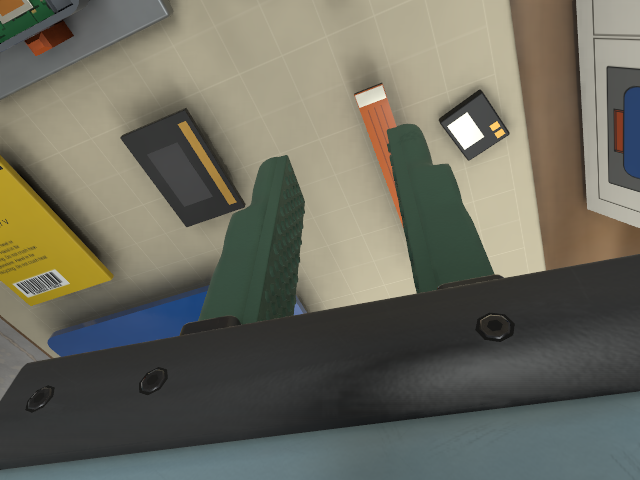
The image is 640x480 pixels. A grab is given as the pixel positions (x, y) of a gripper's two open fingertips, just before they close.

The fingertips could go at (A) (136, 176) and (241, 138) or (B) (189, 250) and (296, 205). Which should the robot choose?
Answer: A

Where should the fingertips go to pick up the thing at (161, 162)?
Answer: [[141, 182], [243, 143]]

